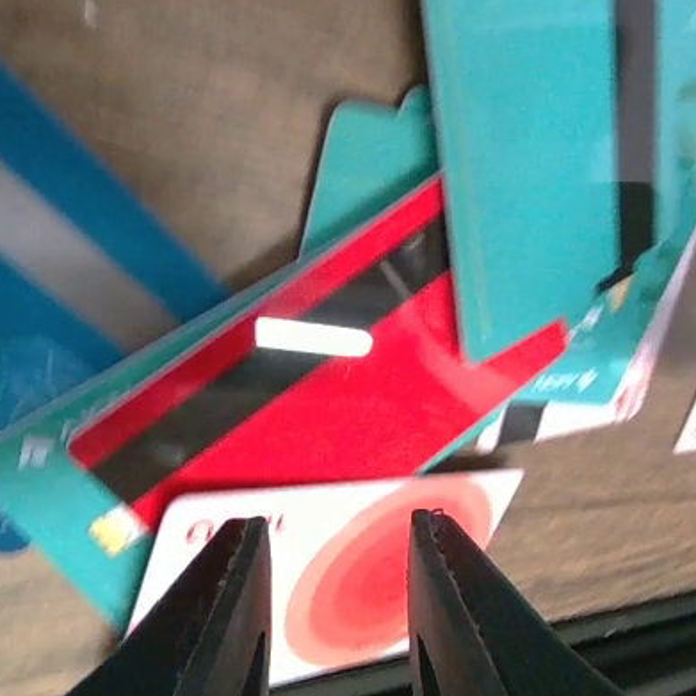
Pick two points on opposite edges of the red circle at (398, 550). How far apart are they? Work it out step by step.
Actual size: about 5.3 cm
Edges: (305, 657), (463, 478)
Apparent size = sqrt((463 - 305)^2 + (657 - 478)^2) = 239 px
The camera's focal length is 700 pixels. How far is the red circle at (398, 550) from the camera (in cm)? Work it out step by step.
Depth = focal length * actual size / apparent size = 700 * 5.3 / 239 = 15.5 cm
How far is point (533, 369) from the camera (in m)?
0.148
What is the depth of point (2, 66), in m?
0.082
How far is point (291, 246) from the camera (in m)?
0.110
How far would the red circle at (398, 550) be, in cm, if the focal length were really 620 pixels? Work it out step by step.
Depth = focal length * actual size / apparent size = 620 * 5.3 / 239 = 13.7 cm
